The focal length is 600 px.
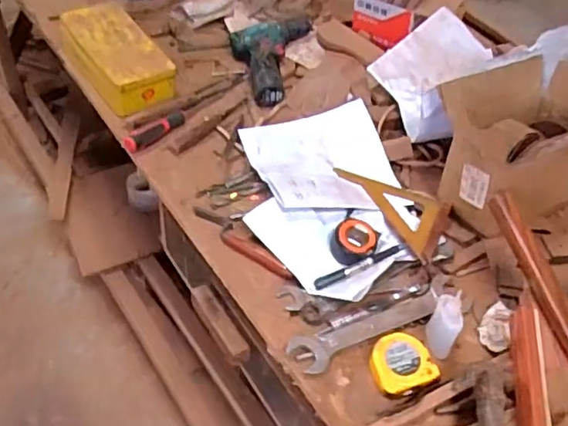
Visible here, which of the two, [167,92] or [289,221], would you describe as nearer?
[289,221]

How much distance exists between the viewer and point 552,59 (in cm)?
88.1

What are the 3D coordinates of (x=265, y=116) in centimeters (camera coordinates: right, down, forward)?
(-3.2, -16.3, 101.1)

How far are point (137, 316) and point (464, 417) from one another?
896mm

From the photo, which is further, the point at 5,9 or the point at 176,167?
the point at 5,9

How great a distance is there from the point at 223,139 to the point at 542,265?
0.507m

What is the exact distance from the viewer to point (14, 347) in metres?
1.431

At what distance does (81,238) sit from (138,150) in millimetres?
677

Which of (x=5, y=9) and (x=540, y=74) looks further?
(x=5, y=9)

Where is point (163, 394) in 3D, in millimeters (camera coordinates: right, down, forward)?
(-266, 400, 1322)

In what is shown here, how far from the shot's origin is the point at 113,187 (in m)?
1.571

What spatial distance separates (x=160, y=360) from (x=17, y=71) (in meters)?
0.984

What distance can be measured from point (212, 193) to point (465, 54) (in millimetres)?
506

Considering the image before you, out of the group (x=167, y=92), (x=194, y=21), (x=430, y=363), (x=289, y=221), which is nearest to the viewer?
(x=430, y=363)

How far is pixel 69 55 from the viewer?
1035mm

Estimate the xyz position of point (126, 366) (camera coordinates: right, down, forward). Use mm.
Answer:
(-356, 349, 1360)

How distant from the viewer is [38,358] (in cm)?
141.4

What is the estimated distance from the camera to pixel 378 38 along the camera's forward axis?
1.097 meters

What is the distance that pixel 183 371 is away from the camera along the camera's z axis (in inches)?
52.47

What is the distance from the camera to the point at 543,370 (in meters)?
0.648

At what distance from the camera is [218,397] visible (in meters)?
1.294

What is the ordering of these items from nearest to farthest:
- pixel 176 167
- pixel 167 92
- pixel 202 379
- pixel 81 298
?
1. pixel 176 167
2. pixel 167 92
3. pixel 202 379
4. pixel 81 298

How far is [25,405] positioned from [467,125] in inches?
44.04
